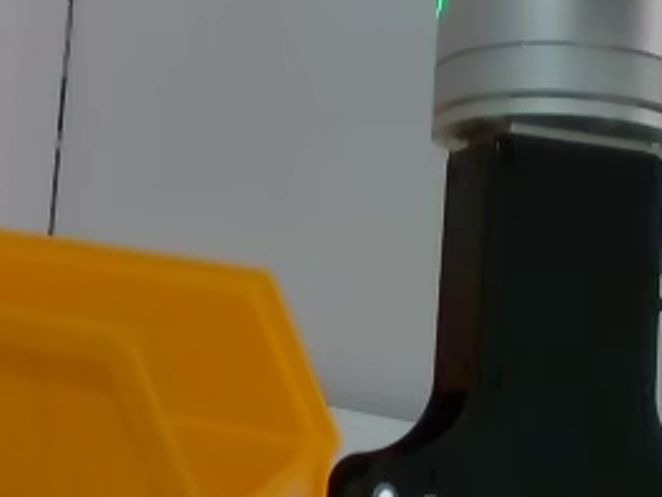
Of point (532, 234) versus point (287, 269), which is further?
point (287, 269)

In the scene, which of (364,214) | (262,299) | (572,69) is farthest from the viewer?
(364,214)

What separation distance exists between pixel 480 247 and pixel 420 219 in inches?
23.69

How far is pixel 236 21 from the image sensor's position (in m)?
0.886

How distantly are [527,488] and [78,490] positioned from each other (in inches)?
8.75

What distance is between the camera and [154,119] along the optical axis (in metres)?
0.905

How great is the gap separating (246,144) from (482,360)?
0.639 meters

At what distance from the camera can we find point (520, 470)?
0.259 m

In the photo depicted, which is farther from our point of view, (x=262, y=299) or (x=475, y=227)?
(x=262, y=299)

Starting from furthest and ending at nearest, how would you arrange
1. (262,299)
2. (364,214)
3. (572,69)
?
1. (364,214)
2. (262,299)
3. (572,69)

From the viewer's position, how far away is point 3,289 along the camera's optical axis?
0.586 metres

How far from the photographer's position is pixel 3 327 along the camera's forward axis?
0.446m

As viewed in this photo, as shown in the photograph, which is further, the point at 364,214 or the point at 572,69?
the point at 364,214

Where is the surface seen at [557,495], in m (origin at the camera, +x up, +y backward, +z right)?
(-0.042, -0.260, 0.038)

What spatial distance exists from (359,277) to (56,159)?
20.3cm

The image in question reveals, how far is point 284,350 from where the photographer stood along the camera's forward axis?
56.4cm

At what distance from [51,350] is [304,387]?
0.468ft

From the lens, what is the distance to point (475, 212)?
0.263 metres

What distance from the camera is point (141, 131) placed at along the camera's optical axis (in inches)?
35.77

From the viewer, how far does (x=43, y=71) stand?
90.1 centimetres

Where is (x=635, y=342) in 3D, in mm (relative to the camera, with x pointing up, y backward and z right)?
(-16, -265, 53)

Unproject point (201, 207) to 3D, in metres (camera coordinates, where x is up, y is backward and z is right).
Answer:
(0.025, -0.901, -0.076)

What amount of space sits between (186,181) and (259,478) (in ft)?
1.212
